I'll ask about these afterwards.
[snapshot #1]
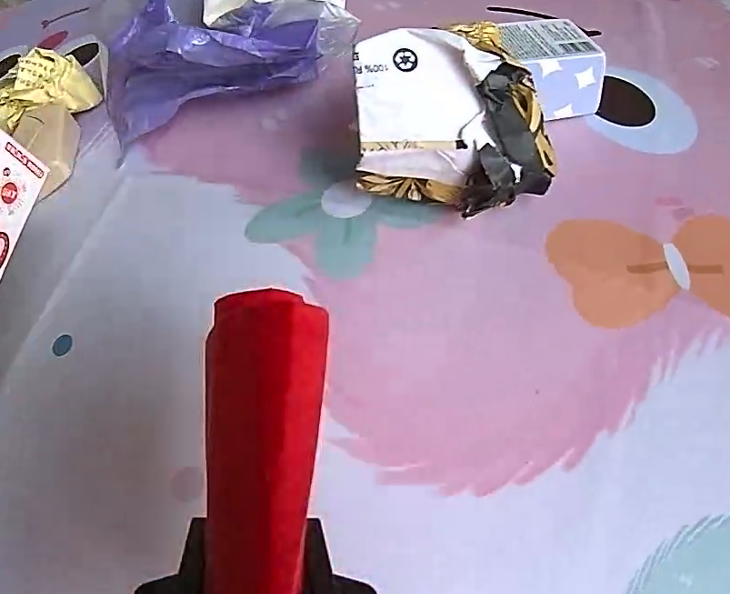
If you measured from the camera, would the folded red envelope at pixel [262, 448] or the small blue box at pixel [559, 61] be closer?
folded red envelope

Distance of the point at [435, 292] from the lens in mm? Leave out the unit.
192

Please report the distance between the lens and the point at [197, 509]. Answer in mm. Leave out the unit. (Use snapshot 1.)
158

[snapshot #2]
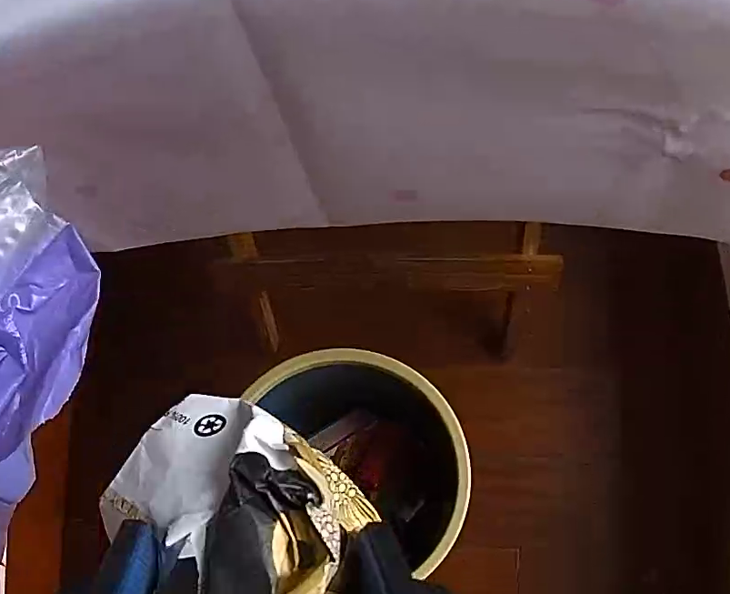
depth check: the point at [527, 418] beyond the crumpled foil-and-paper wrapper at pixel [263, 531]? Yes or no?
yes

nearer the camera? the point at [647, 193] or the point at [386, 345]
point at [647, 193]

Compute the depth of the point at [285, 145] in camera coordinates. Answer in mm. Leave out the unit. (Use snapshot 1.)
242

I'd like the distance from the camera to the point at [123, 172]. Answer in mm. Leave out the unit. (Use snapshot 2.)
181

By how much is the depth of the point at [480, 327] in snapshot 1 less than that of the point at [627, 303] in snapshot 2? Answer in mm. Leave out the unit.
595

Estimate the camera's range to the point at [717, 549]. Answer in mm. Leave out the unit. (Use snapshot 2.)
639

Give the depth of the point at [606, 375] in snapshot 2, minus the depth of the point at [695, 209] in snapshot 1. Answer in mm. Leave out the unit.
543

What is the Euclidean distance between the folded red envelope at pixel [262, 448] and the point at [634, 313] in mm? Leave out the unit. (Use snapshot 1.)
151

